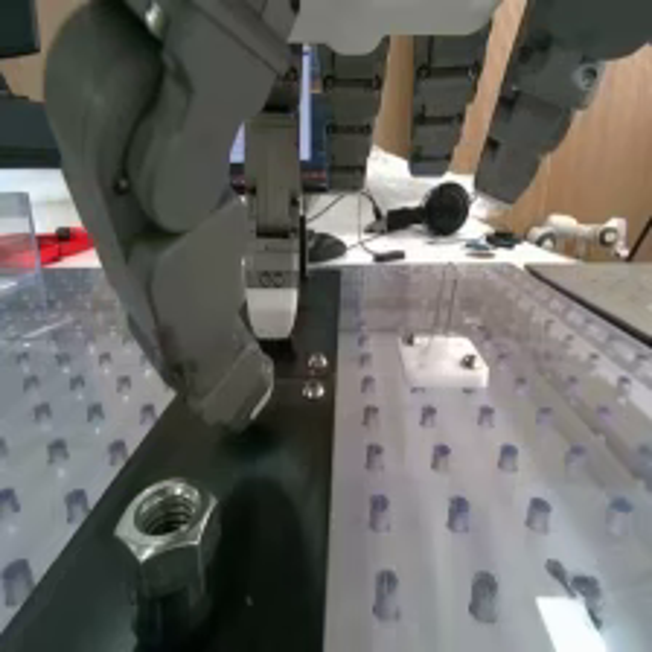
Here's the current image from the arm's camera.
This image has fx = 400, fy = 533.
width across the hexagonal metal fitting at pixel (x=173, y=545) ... 1.8 cm
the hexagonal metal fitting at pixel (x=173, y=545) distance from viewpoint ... 7.8 cm
